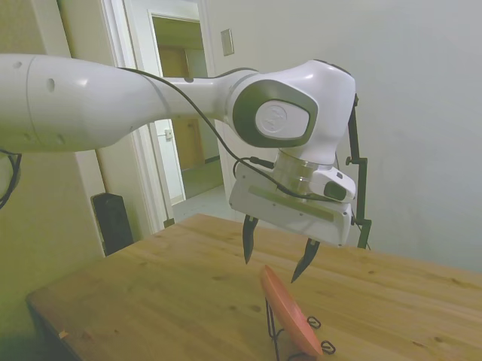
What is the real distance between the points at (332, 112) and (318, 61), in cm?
6.8
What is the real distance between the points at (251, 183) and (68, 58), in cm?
29.5
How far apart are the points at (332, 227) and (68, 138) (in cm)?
36.9
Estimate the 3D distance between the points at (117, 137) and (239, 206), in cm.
22.5
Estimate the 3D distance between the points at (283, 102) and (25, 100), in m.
0.274
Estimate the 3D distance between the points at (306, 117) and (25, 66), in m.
0.310
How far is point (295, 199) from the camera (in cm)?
46.2
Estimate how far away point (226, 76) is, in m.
0.457
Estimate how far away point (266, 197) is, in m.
0.477
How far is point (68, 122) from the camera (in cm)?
30.9
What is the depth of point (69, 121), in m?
0.309
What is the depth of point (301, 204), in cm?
46.0
